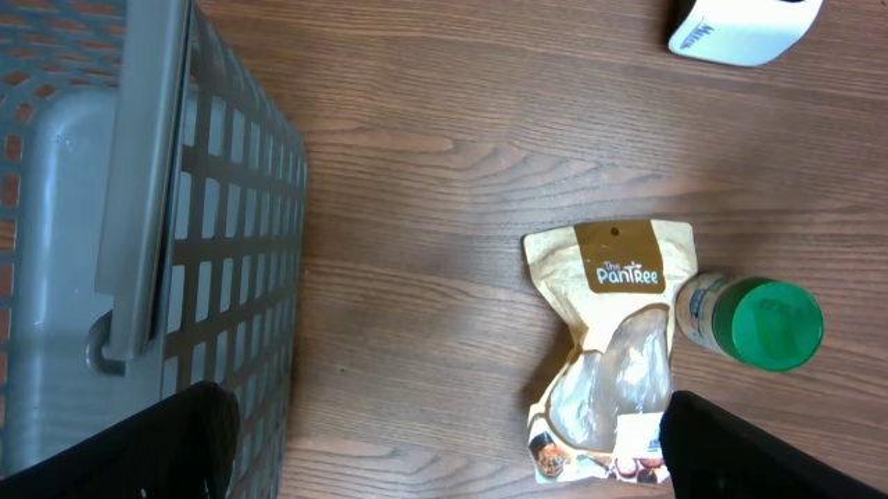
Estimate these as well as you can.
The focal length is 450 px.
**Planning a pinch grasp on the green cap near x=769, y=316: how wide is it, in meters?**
about 0.074 m

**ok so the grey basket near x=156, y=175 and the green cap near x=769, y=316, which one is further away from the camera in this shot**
the green cap

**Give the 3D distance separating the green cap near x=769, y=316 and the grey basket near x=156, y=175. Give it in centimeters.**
about 37.5 cm

